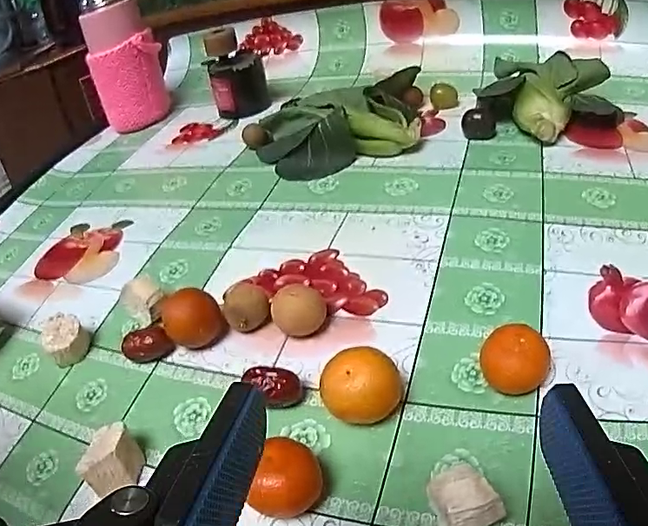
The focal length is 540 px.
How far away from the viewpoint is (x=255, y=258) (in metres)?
0.336

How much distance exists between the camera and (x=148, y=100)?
0.560 m

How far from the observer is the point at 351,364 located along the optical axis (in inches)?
8.52

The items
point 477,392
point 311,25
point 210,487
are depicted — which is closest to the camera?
point 210,487

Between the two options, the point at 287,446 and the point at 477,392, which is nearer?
the point at 287,446

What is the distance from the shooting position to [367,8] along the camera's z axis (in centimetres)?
56.7

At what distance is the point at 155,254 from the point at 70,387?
118mm

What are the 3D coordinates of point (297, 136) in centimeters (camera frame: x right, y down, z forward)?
(-2.2, -9.9, 41.5)

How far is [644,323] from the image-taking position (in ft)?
0.763

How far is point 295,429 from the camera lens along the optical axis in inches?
9.09

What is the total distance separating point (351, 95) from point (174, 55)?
0.359 metres

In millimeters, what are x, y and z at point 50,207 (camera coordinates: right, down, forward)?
(-265, -53, 469)

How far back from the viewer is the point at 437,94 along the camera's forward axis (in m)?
0.456

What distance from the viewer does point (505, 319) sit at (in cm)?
25.5

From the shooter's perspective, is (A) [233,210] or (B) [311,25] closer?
(A) [233,210]

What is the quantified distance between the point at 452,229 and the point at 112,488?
0.239 meters

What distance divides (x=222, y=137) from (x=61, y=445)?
339 millimetres

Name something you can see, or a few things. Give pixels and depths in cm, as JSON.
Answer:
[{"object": "pale cut chunk", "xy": [466, 496], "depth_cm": 16.6}, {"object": "orange", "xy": [283, 476], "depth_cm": 18.6}]
